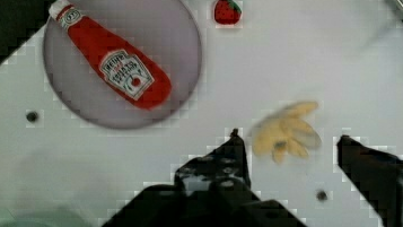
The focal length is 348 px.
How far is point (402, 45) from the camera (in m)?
0.595
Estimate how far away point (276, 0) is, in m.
0.594
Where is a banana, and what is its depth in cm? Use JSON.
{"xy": [286, 131], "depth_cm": 58.9}
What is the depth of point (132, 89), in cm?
51.9
